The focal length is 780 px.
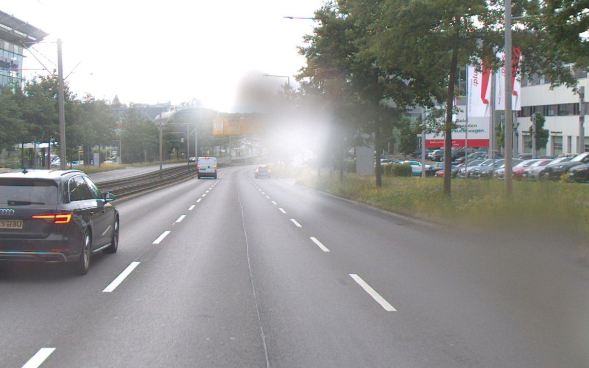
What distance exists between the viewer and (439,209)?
22.1m

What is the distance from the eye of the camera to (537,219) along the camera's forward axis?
1608 cm

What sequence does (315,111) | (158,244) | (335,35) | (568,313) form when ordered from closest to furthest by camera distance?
(568,313), (158,244), (335,35), (315,111)

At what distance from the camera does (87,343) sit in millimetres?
6725

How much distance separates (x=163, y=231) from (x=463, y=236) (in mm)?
6827

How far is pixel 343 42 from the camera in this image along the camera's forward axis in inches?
1386

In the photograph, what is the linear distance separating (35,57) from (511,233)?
27966 millimetres

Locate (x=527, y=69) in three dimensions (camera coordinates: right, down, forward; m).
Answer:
(7.01, -3.29, 23.95)

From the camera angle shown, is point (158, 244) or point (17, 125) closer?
point (158, 244)

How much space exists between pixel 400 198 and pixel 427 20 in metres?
6.44

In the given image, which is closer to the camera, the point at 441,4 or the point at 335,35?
the point at 441,4

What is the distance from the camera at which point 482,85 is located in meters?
47.1

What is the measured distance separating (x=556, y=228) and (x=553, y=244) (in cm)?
107

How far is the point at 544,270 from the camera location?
12.1 meters

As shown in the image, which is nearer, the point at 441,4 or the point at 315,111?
the point at 441,4

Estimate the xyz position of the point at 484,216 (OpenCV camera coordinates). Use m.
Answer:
(4.44, 0.72, 18.59)

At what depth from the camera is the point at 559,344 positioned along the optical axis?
7034 mm

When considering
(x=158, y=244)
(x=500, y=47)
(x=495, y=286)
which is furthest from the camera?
(x=500, y=47)

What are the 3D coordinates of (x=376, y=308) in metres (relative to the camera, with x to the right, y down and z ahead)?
(0.90, 1.30, 8.70)

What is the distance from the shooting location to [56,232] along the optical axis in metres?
9.29

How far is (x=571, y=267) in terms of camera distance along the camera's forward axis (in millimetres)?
12006

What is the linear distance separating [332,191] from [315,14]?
10.5m

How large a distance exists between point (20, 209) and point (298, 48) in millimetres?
28179
